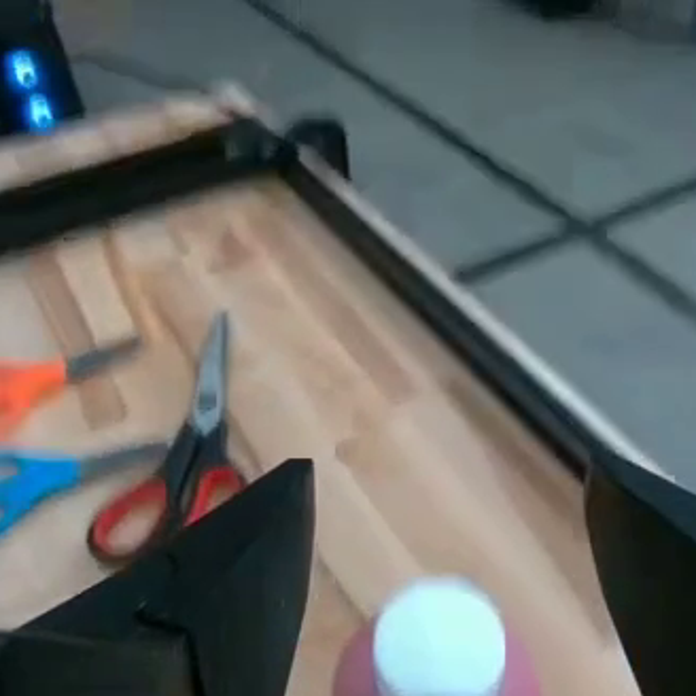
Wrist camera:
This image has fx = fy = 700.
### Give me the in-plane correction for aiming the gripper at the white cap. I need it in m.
0.003 m left, then 0.042 m down.

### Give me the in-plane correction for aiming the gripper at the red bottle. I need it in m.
0.004 m left, then 0.048 m down.

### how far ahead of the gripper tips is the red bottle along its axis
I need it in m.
0.011 m.

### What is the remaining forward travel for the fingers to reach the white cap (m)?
0.020 m.

